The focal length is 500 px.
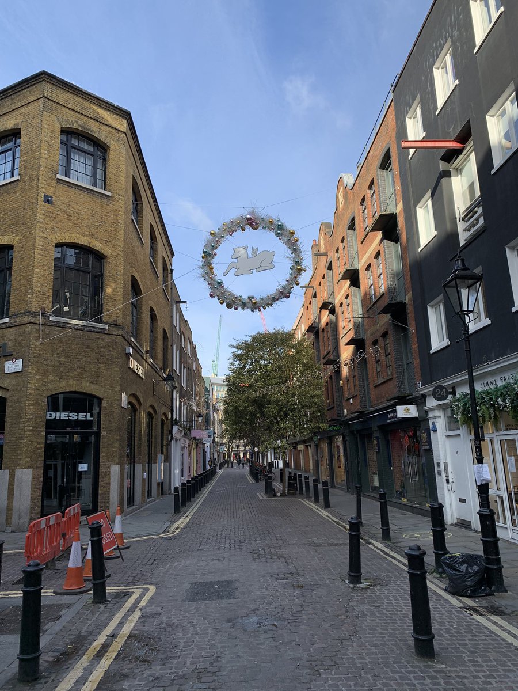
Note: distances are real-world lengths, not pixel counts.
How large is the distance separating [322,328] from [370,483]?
1205 cm

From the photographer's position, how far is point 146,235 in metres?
21.3

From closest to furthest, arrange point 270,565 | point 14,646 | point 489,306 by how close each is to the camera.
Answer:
point 14,646 < point 270,565 < point 489,306

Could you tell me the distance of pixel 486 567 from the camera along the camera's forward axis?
6605 mm

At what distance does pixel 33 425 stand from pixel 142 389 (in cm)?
628

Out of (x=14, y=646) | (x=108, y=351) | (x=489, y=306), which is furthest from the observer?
(x=108, y=351)

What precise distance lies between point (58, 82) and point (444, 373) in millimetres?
14783

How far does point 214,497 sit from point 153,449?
147 inches

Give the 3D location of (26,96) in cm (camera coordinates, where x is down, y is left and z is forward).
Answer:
(-791, 738, 1577)

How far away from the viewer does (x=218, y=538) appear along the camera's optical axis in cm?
1166

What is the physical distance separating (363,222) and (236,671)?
19.5m

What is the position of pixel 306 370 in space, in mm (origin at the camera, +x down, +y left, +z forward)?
(1217, -2308, 24141)

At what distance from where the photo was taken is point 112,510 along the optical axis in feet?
48.5

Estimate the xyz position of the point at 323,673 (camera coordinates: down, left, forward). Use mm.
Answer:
(2870, -562, 4348)

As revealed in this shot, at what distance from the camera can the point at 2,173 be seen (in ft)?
53.3

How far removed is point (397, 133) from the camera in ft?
54.4

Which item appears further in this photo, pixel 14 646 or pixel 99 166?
pixel 99 166

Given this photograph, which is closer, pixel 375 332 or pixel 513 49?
pixel 513 49

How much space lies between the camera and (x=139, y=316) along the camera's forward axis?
20156 mm

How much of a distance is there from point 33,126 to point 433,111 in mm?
11974

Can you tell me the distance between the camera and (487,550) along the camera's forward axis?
6602 millimetres

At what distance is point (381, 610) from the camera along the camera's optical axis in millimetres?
6059

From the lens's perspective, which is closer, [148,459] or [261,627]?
[261,627]
